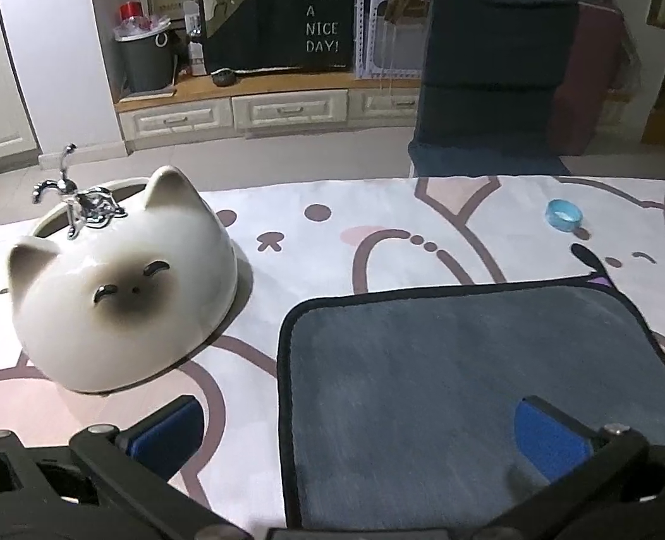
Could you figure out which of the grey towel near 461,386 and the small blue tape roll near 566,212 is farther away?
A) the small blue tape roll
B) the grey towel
A)
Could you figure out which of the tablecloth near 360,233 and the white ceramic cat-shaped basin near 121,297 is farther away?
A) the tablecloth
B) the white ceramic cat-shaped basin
A)
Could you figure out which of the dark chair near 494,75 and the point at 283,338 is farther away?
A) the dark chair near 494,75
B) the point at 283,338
A)
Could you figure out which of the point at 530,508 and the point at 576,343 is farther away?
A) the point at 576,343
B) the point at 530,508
A)
